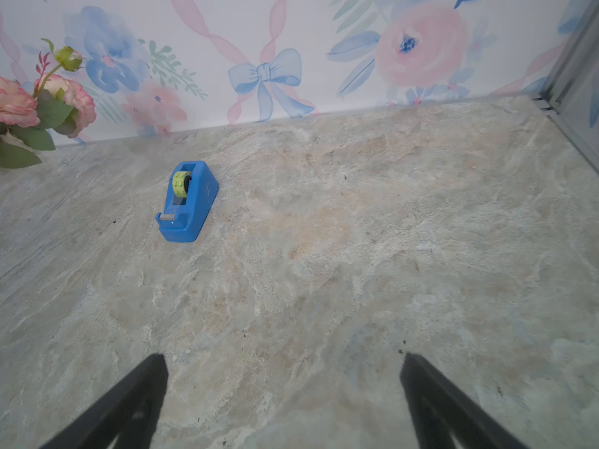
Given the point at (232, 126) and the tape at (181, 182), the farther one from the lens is the point at (232, 126).
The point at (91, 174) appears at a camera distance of 49.8 centimeters.
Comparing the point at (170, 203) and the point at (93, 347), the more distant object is the point at (170, 203).
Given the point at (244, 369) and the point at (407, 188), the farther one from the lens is the point at (407, 188).
